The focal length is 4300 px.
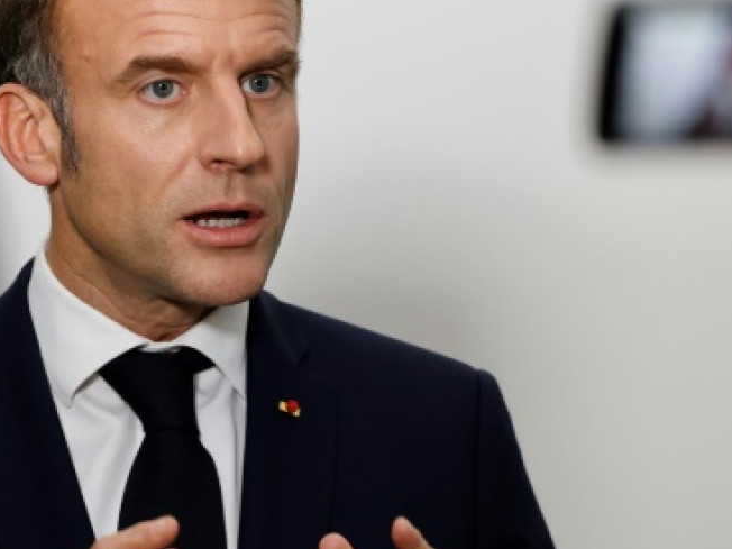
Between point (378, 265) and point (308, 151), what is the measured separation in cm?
18

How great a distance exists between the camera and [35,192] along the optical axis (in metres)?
5.97

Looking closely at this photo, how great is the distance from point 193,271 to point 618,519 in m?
2.12

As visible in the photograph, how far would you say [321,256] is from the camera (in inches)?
230

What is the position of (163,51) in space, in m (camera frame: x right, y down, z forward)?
(-0.19, -0.21, 4.04)

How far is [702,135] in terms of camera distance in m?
1.83

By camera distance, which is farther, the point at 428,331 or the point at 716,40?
the point at 428,331

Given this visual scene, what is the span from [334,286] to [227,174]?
185 centimetres

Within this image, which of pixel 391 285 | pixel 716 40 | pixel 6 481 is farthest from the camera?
pixel 391 285

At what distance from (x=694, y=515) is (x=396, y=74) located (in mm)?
754

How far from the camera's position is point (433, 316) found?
5.89 meters

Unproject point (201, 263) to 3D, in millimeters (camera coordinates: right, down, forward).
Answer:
(-152, -10, 3989)

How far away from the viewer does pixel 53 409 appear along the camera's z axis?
4.03 metres

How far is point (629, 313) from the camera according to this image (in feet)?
19.6

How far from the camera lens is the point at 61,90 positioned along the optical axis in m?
4.23

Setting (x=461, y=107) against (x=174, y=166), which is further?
(x=461, y=107)

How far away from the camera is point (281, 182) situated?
4.08 metres

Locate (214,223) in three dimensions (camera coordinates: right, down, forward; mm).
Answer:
(-142, -48, 4052)

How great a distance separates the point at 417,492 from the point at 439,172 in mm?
1716

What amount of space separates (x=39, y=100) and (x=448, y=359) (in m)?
0.54

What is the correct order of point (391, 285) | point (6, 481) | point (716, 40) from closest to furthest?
point (716, 40) < point (6, 481) < point (391, 285)

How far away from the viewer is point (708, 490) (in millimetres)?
6025

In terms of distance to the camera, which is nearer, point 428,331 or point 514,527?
point 514,527
